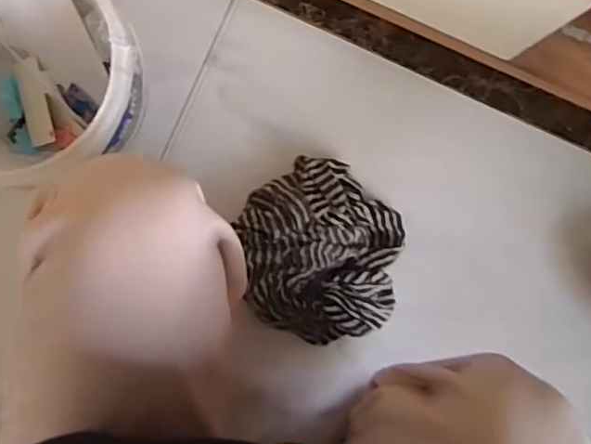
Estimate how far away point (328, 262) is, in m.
0.658
